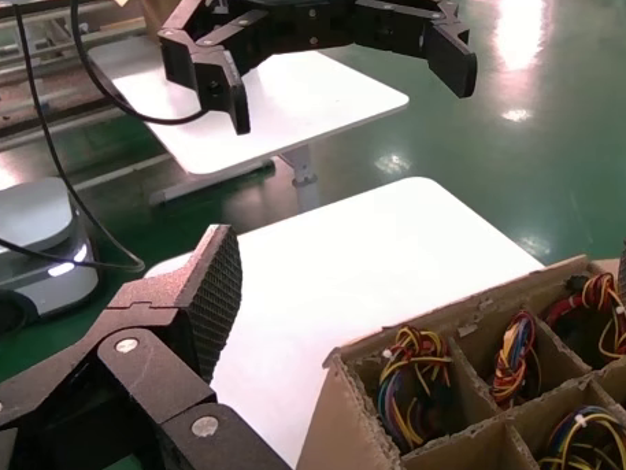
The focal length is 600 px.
[request] From where the camera sits, does the point at 110,202 lie nearer than the point at 19,235?
[reply] no
[request] Find the depth of the point at 260,236. In m, please. Leave out the unit.
[reply] 1.07
[request] What's the range from the camera to the point at 515,21, in m? Leave out the unit.
[reply] 3.39
[request] Which has the larger depth value, the point at 576,37 or the point at 206,130?
[reply] point at 576,37
[request] Give an estimate of the distance between the point at 260,236 and the point at 619,170. In m, please. Leave out the unit.
[reply] 1.58
[request] Find the depth of the point at 619,170. In m, please. Leave out the unit.
[reply] 2.06
[request] Tell me how far it is between the point at 576,37 and the point at 19,235. In m, please. Leave out the unit.
[reply] 2.83
